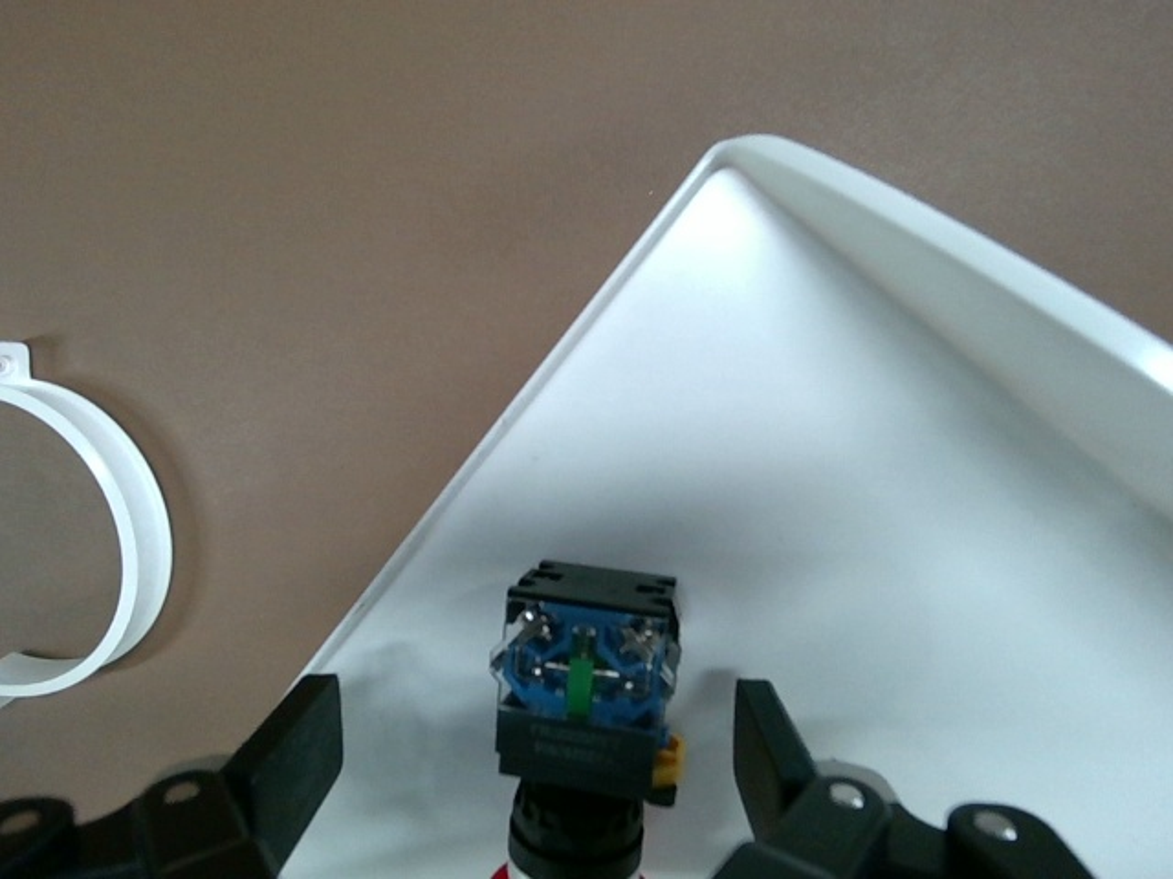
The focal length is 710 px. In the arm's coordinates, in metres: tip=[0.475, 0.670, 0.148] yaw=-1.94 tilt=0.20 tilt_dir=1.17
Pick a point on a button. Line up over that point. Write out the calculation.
Button: at (583, 705)
Where the gripper would land: (544, 700)
Gap right in the image ≈ 0.013 m
Gap up in the image ≈ 0.009 m
Image right, in the arm's axes = (cos(yaw), sin(yaw)) = (cos(-1.94), sin(-1.94)) = (-0.361, -0.933)
Image up, in the arm's axes = (-sin(yaw), cos(yaw)) = (0.933, -0.361)
Move = gap right × image right + gap up × image up = 0.013 × (-0.361, -0.933) + 0.009 × (0.933, -0.361) = (0.004, -0.015) m
Target = tip + move = (0.475, 0.670) + (0.004, -0.015) = (0.479, 0.655) m
Distance to move = √(0.004² + (-0.015)²) = 0.016 m
Lined up before the move (within 0.02 m)? 0.016 < 0.02, so yes
